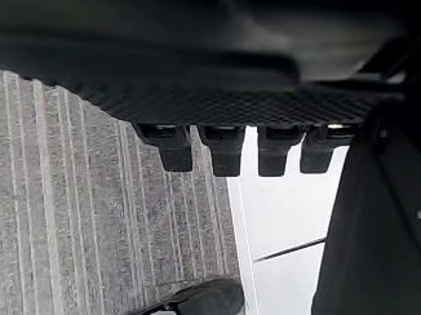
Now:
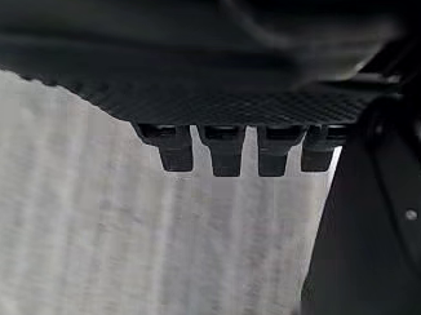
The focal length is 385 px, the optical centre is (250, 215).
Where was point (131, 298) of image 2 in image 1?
[30, 279]
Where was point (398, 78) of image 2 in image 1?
on the gripper
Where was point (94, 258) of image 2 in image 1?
out of view
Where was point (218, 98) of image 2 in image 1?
on the gripper
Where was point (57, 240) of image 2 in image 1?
out of view
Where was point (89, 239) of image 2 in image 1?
out of view
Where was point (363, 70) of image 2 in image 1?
on the gripper
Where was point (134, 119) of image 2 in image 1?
on the gripper
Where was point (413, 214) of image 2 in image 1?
on the gripper
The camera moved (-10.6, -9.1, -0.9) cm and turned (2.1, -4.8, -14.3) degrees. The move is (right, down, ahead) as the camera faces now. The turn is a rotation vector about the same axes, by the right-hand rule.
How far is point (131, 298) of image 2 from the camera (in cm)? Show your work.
Match in image 1: (30, 279)
Lens distortion: small
Without the rotation = (30, 279) rotated by (-2.1, 4.8, 14.3) degrees = (60, 240)
Parallax in x = 60 - 131 = -71 px
Pixels from centre = 60 - 250 = -190 px
Depth = (focal length * move right - pixels from centre * move ahead) / parallax = (385 * (-10.6) - (-190) * (-0.9)) / (-71) = (-4081 - 171) / (-71) = -4252 / (-71) = 59.9 cm
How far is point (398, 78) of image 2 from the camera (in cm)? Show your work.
Match in image 1: it moves with the camera, so can't triangulate
Depth ≈ 5.9 cm
